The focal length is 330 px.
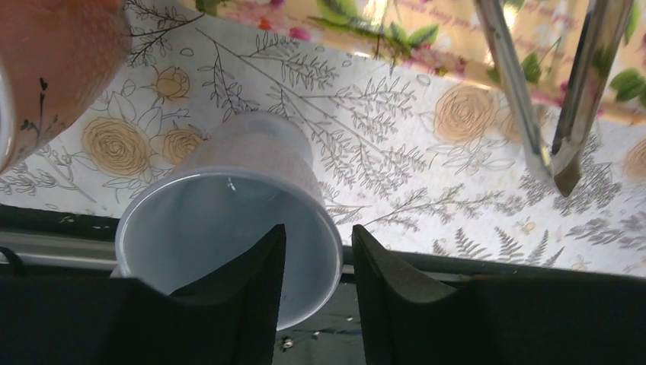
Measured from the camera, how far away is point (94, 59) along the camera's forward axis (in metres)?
0.121

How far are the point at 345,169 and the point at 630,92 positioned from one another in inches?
7.10

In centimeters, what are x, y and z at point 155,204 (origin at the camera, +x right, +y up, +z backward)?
(-6.9, -0.8, -13.3)

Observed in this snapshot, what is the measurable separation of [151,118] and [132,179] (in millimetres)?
47

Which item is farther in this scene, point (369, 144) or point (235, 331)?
point (369, 144)

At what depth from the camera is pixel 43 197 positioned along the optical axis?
21.3 cm

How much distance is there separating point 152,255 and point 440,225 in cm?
19.3

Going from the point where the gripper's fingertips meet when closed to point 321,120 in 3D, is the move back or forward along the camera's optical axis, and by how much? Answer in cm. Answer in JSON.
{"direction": "forward", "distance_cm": 4.9}

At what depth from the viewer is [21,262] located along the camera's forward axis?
0.238m

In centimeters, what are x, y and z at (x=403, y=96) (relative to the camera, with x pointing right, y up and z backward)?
(4.7, 5.3, -19.4)

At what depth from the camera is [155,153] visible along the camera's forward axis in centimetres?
20.2

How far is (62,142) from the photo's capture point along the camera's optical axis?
195 mm

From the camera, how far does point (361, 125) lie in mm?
202

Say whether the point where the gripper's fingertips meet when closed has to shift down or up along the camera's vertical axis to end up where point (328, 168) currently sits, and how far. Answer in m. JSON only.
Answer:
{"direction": "up", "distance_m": 0.030}

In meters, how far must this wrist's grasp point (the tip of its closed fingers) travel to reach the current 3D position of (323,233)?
0.012

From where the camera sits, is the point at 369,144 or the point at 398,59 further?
the point at 369,144

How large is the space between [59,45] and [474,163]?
0.726 ft

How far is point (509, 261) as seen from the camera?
0.270m

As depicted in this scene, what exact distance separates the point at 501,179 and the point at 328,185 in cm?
12.1

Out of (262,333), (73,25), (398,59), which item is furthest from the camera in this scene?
(398,59)

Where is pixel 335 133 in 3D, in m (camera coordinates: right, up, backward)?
(0.007, 0.033, -0.203)

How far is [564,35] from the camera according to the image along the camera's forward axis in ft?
0.584

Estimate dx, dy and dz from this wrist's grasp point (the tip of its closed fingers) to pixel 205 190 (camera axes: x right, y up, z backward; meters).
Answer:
(-0.063, 0.016, -0.029)

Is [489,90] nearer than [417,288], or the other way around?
[417,288]

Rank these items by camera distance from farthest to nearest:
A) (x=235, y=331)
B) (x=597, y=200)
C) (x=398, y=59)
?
(x=597, y=200), (x=398, y=59), (x=235, y=331)

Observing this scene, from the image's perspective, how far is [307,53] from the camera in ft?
0.586

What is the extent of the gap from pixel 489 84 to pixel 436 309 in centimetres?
16.9
